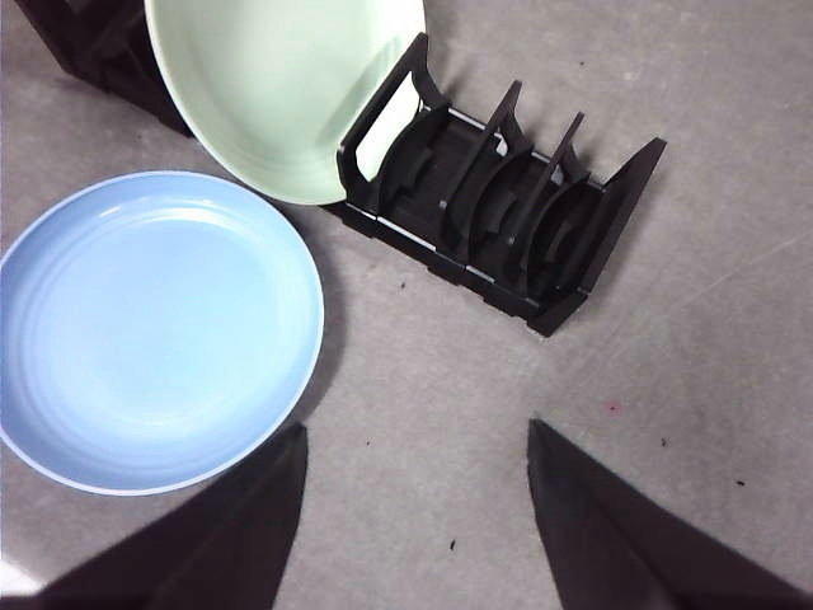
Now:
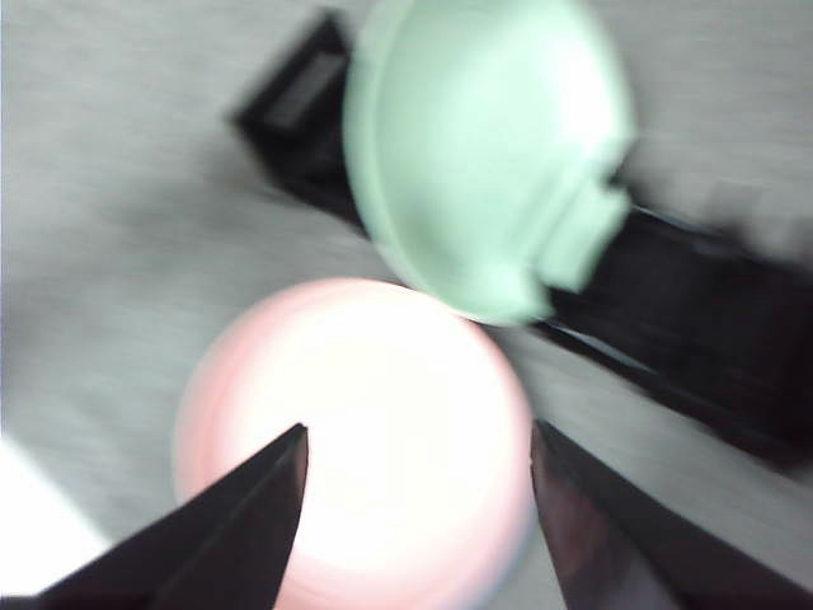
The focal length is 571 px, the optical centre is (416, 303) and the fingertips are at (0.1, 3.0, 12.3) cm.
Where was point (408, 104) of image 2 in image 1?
out of view
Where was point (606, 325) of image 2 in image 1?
[400, 211]
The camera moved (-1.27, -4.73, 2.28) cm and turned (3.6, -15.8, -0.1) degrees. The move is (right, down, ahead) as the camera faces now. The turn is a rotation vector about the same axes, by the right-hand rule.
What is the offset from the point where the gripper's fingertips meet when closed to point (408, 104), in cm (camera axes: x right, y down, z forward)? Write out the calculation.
In image 1: out of view, so can't triangulate
Depth ≈ 31.1 cm
Right of the camera = (x − centre x) × depth / focal length = (408 − 416) × 31.1 / 571 = -0.4 cm
Down from the camera = (y − centre y) × depth / focal length = (104 − 303) × 31.1 / 571 = -10.8 cm
Offset = (right, down, depth) − fingertips = (-0.4, -10.8, 31.1) − (0.1, 3.0, 12.3) = (-0.5, -13.8, 18.8) cm
Between the fingers? no
